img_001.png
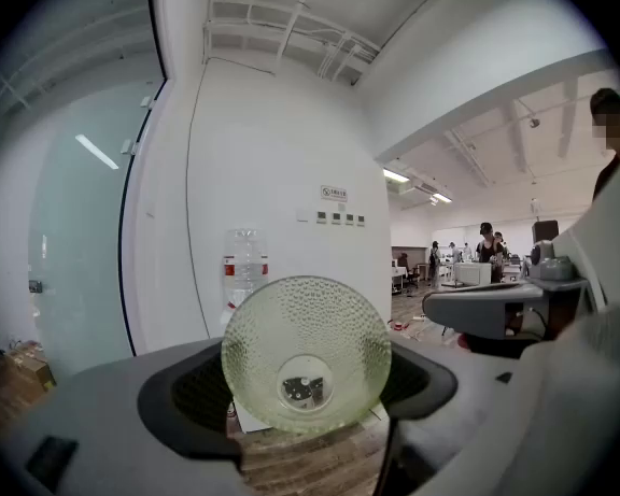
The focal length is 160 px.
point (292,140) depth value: 125.5 cm
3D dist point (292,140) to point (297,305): 151.6 cm
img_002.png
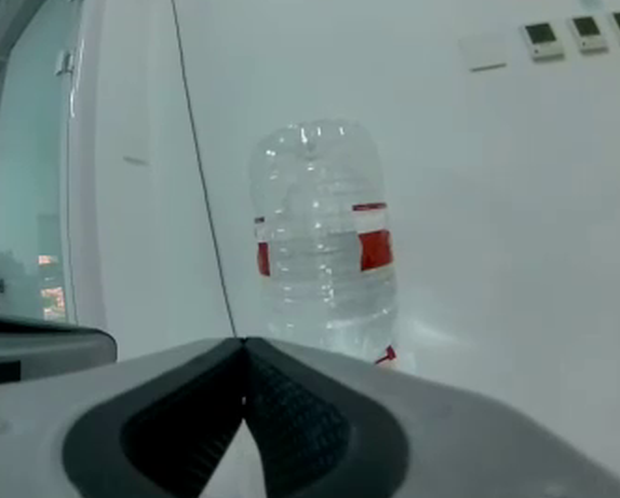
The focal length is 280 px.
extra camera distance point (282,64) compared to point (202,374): 59.5 cm
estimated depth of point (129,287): 76.8 cm
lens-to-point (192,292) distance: 83.3 cm
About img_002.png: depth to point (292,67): 66.8 cm
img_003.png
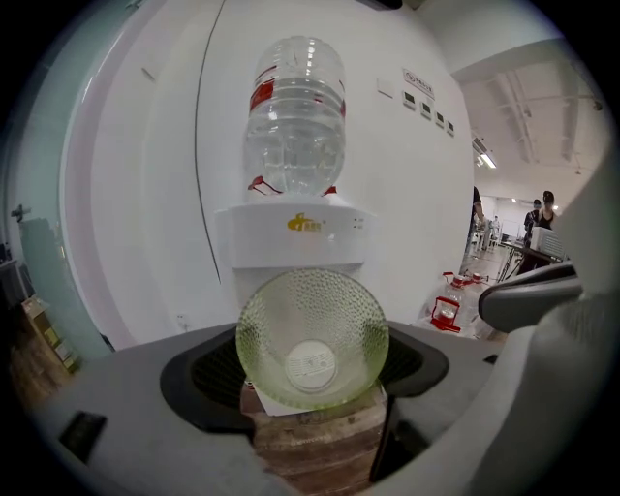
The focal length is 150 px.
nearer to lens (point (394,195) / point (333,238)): point (333,238)
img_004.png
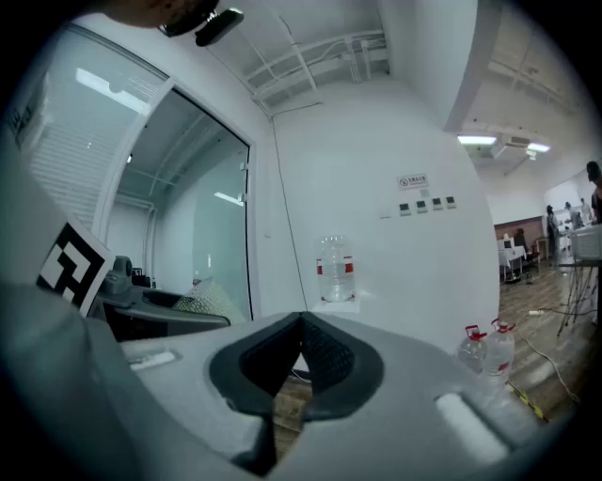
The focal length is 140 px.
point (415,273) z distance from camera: 88.4 cm
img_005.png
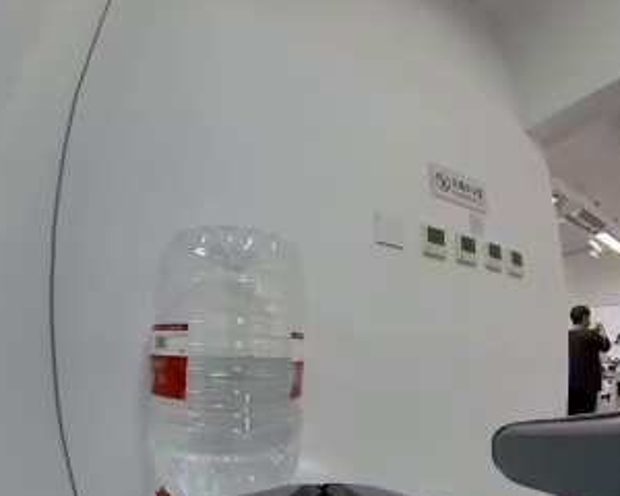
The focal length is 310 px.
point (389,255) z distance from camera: 85.3 cm
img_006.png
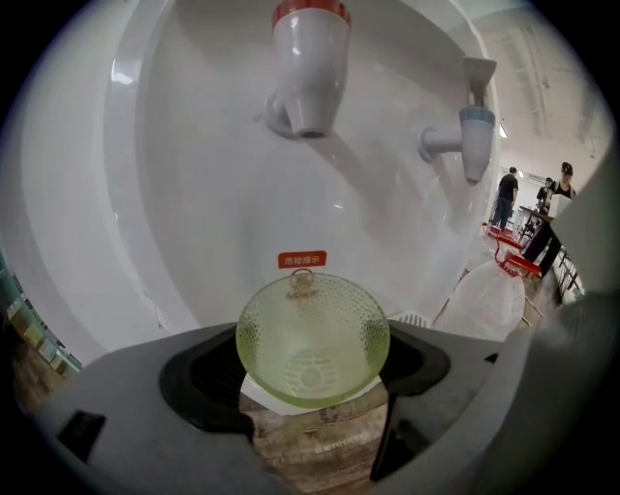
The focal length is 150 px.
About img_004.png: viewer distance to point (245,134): 123.1 cm
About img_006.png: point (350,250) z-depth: 11.9 cm
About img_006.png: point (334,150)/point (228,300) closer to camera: point (334,150)
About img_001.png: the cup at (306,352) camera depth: 8.7 cm
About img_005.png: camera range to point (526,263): 109.9 cm
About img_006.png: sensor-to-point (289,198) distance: 8.9 cm
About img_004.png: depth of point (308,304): 117.5 cm
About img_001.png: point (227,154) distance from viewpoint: 103.1 cm
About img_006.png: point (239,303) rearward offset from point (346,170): 2.1 cm
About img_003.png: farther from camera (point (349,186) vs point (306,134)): point (349,186)
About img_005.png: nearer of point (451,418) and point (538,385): point (451,418)
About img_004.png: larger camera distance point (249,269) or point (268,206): point (268,206)
